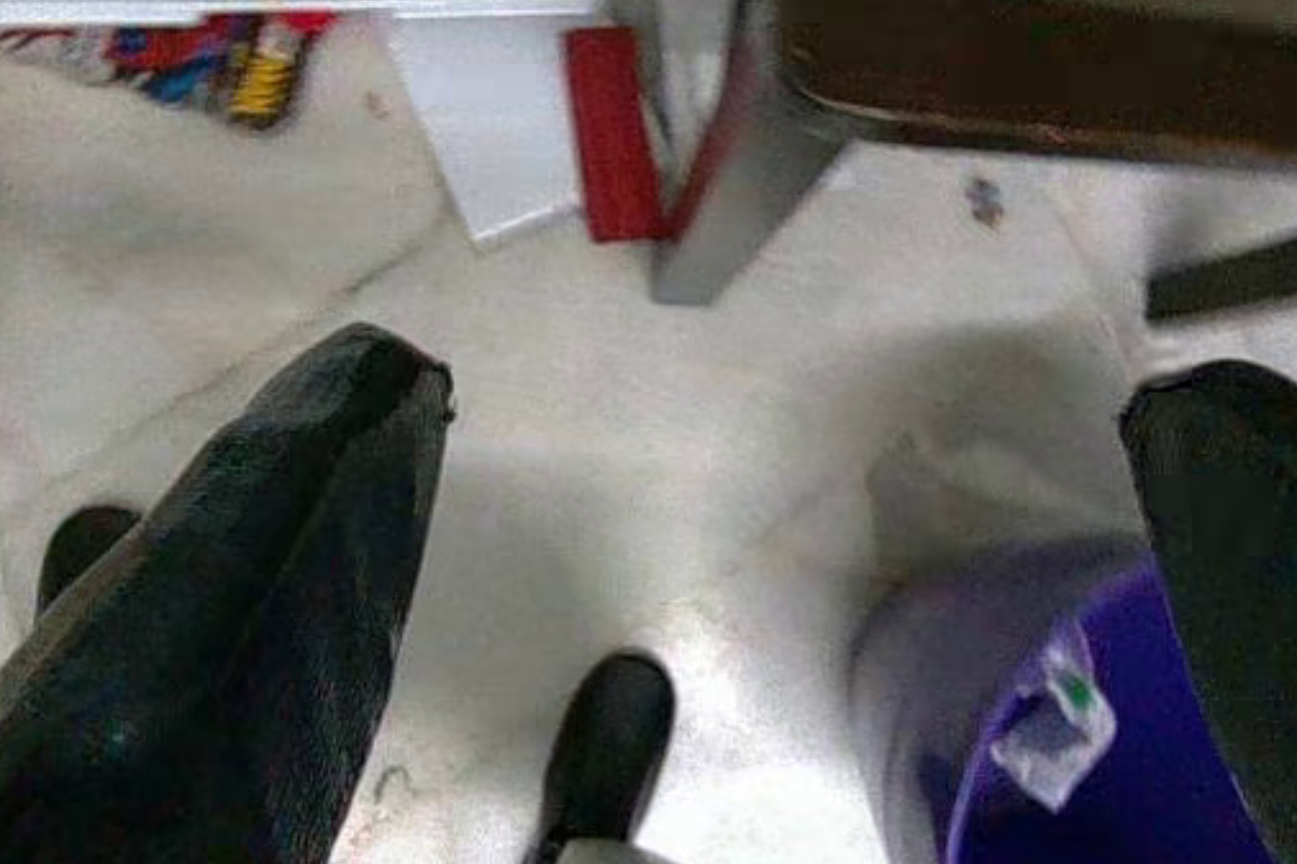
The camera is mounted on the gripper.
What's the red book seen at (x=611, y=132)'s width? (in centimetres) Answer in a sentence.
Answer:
The red book seen at (x=611, y=132) is approximately 4.7 cm in width.
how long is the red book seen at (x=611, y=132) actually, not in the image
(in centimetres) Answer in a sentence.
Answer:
The estimate for the length of the red book seen at (x=611, y=132) is 13.9 cm.
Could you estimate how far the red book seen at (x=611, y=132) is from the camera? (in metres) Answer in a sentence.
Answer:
In camera coordinates, the red book seen at (x=611, y=132) has a depth of 0.676 m.
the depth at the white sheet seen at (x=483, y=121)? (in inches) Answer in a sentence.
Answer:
The camera sees the white sheet seen at (x=483, y=121) at a depth of 26.7 in.
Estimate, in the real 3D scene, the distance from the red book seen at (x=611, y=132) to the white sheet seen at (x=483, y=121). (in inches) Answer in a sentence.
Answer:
The distance from the red book seen at (x=611, y=132) to the white sheet seen at (x=483, y=121) is 3.3 in.
